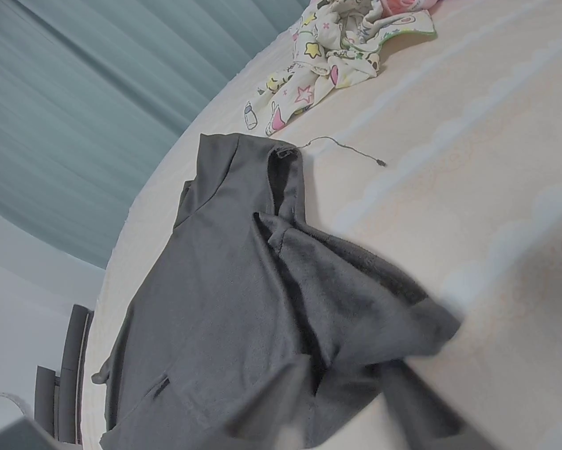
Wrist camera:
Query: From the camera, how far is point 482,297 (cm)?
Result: Its depth is about 6.7 centimeters.
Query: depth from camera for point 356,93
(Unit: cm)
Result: It's about 20.5 centimeters away.
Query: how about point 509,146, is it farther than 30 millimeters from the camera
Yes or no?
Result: Yes.
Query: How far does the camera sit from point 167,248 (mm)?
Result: 353 millimeters, roughly.
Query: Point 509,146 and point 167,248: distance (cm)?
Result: About 41.1 centimeters apart.
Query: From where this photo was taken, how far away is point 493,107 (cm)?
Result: Roughly 9.6 centimeters from the viewpoint.
